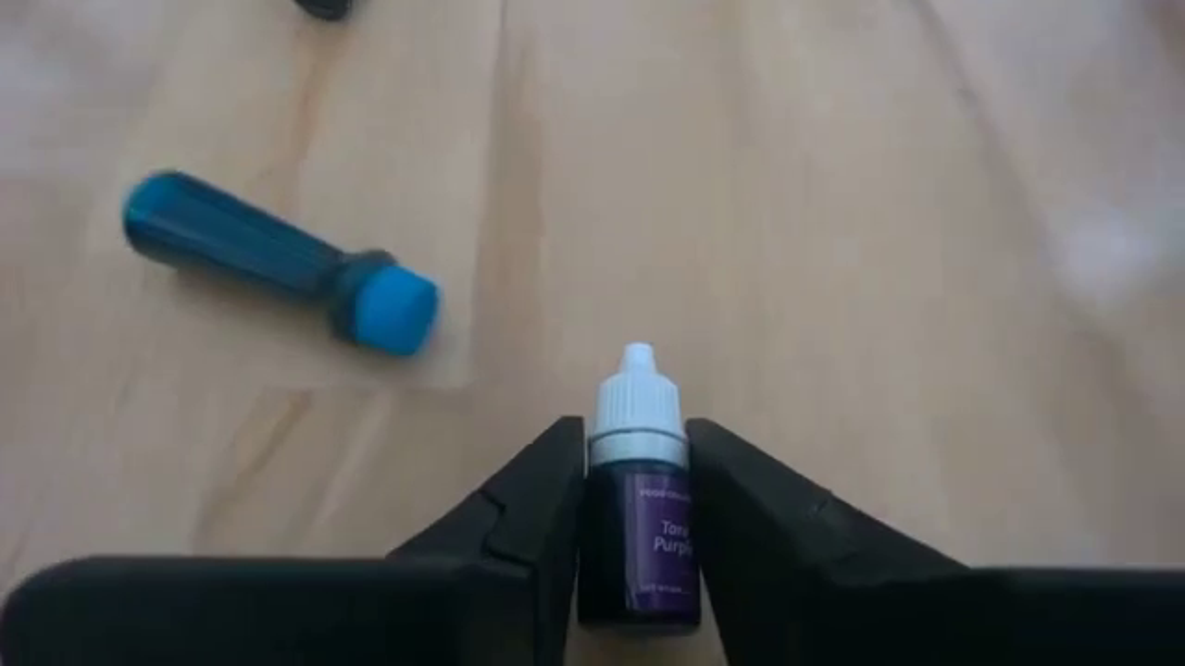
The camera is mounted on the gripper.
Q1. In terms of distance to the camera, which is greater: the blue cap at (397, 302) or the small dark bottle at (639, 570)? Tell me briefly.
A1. The blue cap lies farther out.

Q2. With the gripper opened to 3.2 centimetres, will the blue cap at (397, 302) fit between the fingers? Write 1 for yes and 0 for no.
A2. 1

